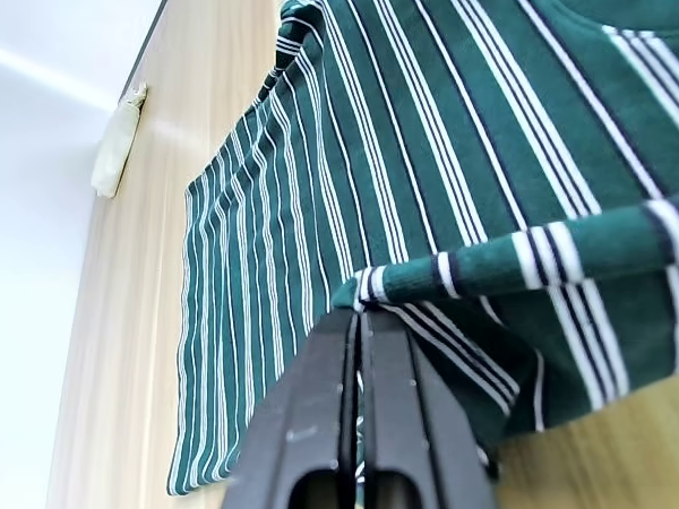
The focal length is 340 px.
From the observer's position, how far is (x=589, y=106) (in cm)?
8.6

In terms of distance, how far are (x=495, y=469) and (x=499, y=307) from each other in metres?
0.055

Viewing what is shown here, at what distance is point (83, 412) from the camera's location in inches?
21.03

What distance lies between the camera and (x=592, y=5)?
0.350ft

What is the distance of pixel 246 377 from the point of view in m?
0.235

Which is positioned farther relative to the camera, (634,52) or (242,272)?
(242,272)

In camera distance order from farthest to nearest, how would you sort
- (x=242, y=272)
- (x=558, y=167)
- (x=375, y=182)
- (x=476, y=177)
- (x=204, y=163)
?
(x=204, y=163)
(x=242, y=272)
(x=375, y=182)
(x=476, y=177)
(x=558, y=167)

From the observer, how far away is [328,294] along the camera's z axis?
19.0cm

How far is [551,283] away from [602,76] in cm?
6.3

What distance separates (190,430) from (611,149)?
31.3cm

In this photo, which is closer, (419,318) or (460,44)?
(419,318)

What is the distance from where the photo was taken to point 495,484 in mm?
95

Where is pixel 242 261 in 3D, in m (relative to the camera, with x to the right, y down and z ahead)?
(-0.077, 0.006, 0.275)

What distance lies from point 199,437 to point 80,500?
358 mm

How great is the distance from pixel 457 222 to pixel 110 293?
0.603 metres

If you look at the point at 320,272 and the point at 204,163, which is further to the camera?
the point at 204,163

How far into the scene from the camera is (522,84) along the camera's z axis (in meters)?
0.125

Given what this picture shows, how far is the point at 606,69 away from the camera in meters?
0.084

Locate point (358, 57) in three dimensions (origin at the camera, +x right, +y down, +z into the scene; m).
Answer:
(0.012, -0.119, 0.214)

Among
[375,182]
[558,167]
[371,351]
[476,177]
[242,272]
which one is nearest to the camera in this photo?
[371,351]

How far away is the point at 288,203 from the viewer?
242mm

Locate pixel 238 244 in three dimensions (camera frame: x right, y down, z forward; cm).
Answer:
(-8.4, -0.8, 28.8)

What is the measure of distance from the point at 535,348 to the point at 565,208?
54mm
